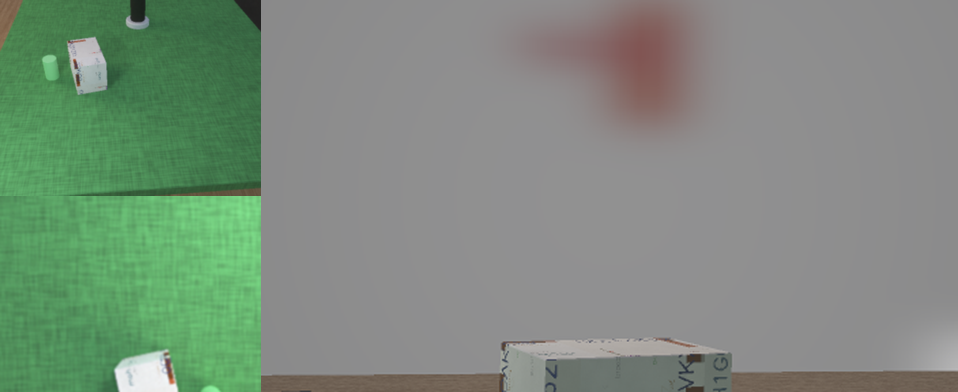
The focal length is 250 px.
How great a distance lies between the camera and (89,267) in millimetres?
489

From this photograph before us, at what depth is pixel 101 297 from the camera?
1.581 ft

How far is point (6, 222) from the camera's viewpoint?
20.15 inches

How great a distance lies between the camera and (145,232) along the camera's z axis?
48.3cm

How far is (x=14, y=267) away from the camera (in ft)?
1.653

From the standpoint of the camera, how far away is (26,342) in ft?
1.608

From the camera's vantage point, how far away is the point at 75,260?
1.617 ft

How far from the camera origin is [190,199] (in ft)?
1.572

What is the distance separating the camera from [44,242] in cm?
50.2
